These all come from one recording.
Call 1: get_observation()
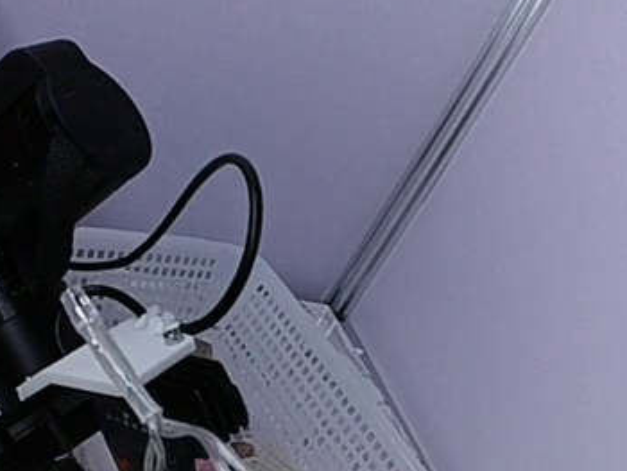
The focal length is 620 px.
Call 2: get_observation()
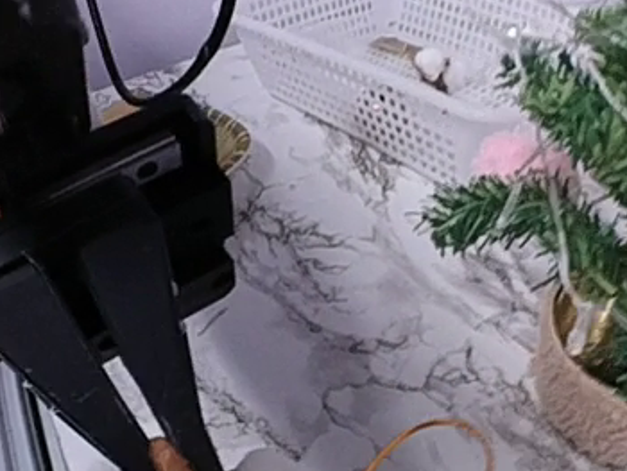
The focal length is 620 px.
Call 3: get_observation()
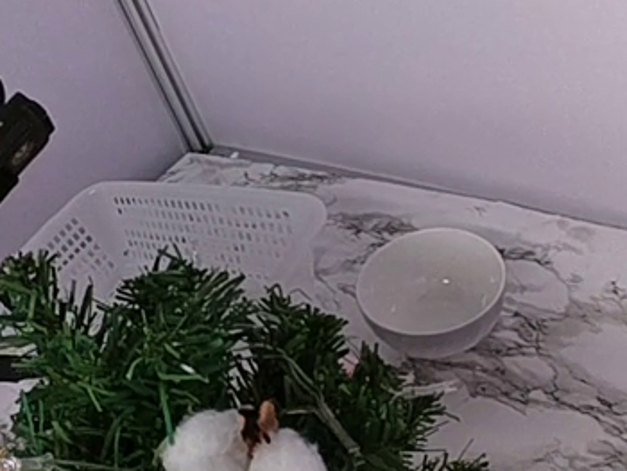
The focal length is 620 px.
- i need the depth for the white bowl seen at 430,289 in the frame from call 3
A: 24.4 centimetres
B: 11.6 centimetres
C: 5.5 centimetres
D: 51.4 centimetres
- D
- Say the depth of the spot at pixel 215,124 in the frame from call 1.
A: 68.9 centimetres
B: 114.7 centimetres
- A
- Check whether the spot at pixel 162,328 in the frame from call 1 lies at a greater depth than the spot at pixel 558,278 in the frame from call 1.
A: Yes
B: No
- B
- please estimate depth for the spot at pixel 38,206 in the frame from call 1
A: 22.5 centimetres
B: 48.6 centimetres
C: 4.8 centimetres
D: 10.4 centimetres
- A
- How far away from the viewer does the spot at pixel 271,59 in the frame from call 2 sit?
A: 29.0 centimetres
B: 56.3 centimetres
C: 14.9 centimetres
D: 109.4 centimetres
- B
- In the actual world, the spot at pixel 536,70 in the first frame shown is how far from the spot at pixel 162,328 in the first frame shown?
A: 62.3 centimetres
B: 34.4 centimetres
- A
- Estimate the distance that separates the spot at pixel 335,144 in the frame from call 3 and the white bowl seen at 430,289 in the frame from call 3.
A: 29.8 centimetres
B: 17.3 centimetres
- A
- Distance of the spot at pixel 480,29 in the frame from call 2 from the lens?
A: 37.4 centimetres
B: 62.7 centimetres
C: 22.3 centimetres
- B
